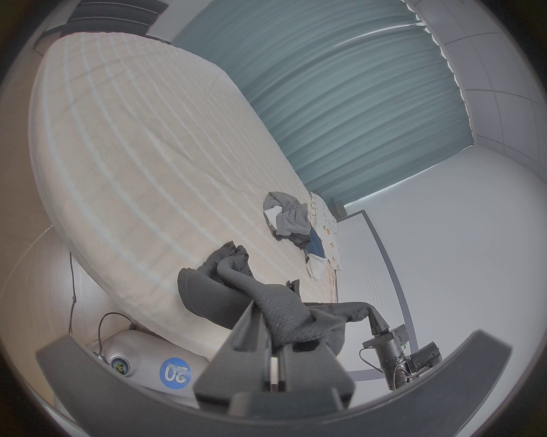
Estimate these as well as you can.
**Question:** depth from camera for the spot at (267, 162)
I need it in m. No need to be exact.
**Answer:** 0.88

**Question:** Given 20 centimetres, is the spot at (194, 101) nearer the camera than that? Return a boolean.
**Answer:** false

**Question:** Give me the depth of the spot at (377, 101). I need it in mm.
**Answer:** 1073

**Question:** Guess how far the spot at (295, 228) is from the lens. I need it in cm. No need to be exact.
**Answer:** 60

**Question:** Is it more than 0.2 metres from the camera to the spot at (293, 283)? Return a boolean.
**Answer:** true

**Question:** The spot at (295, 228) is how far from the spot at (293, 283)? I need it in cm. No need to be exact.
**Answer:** 22

